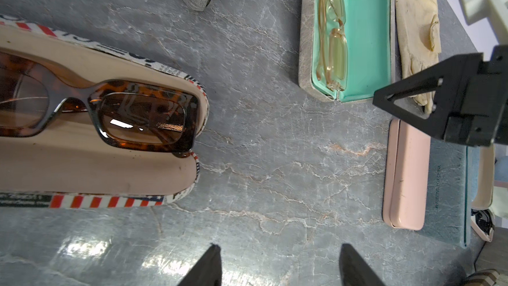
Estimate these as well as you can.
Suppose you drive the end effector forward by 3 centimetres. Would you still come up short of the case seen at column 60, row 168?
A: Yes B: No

A

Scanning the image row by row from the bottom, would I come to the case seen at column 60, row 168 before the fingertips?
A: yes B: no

B

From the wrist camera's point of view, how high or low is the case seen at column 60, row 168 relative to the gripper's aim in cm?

Up 2.0 centimetres

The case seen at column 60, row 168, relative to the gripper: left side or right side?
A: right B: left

B

